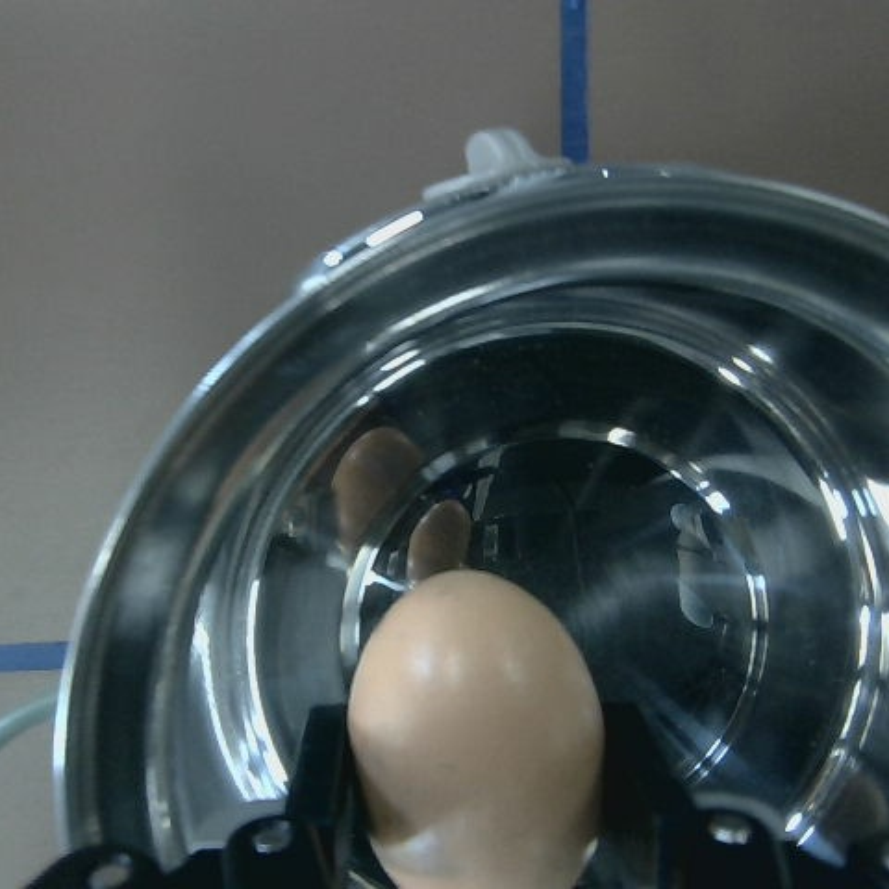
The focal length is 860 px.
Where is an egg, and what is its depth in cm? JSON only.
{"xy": [476, 730], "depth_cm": 14.1}
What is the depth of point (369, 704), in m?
0.149
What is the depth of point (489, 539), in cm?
26.5
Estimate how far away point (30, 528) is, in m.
0.319
